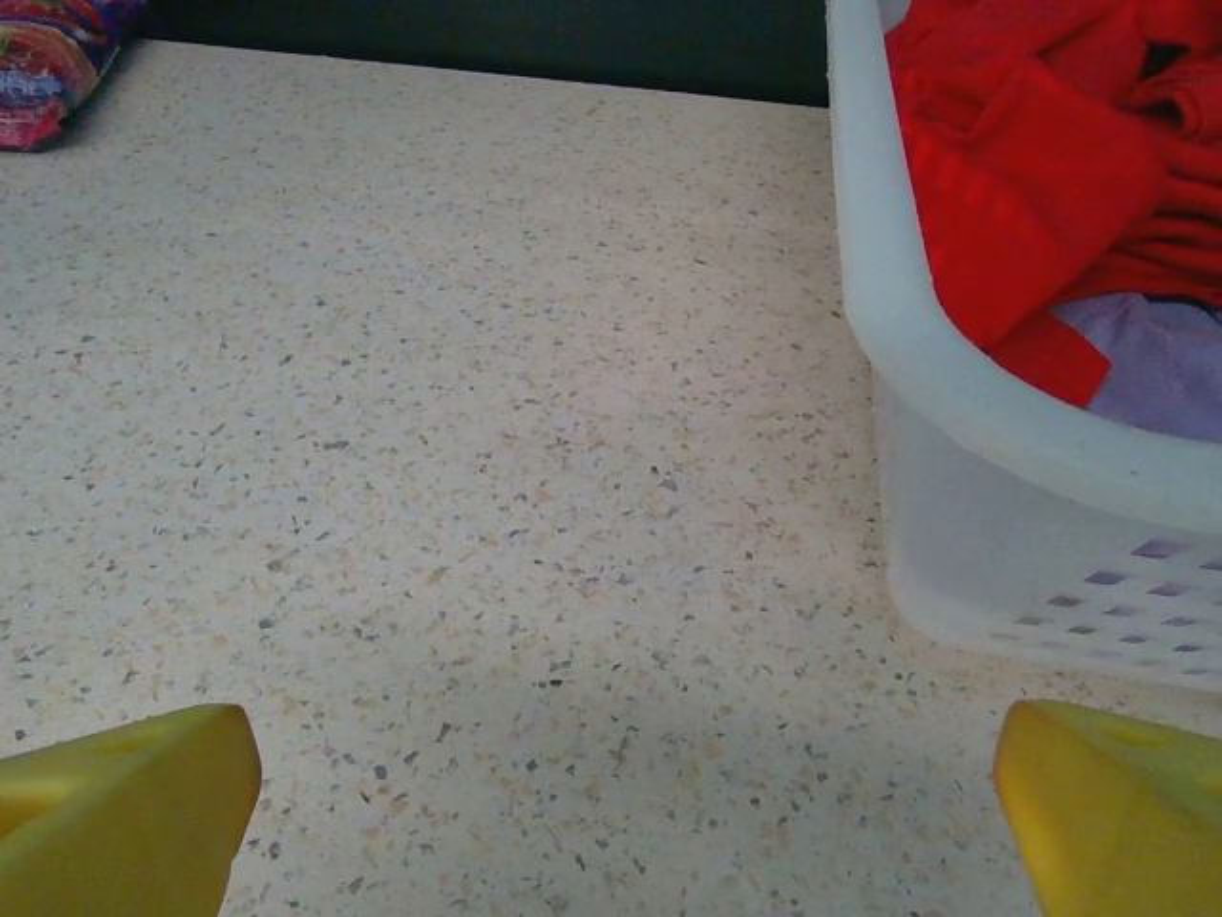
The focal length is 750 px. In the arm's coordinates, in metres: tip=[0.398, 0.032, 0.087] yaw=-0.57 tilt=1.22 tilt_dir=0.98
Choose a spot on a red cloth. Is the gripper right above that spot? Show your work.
Red cloth: at (1062, 119)
Where the gripper would land: (605, 901)
Error right in the image ≈ 0.106 m
Error up in the image ≈ 0.145 m
Image right, in the arm's axes = (cos(yaw), sin(yaw)) = (cos(-0.57), sin(-0.57)) = (0.842, -0.540)
Image up, in the arm's axes = (-sin(yaw), cos(yaw)) = (0.540, 0.842)
Move = error right · image right + error up · image up = 0.106 · (0.842, -0.540) + 0.145 · (0.540, 0.842) = (0.168, 0.065) m
New position = tip + move = (0.398, 0.032) + (0.168, 0.065) = (0.566, 0.097) m
Length of the move = √(0.168² + 0.065²) = 0.180 m
Lined up (within 0.02 m)? 0.180 ≥ 0.02, so no
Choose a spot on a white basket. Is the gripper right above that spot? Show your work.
White basket: at (1054, 533)
Where the gripper would land: (605, 901)
Error right in the image ≈ 0.074 m
Error up in the image ≈ 0.040 m
Image right, in the arm's axes = (cos(yaw), sin(yaw)) = (cos(-0.57), sin(-0.57)) = (0.842, -0.540)
Image up, in the arm's axes = (-sin(yaw), cos(yaw)) = (0.540, 0.842)
Move = error right · image right + error up · image up = 0.074 · (0.842, -0.540) + 0.040 · (0.540, 0.842) = (0.084, -0.006) m
New position = tip + move = (0.398, 0.032) + (0.084, -0.006) = (0.482, 0.026) m
Length of the move = √(0.084² + (-0.006)²) = 0.084 m
Lined up (within 0.02 m)? 0.084 ≥ 0.02, so no
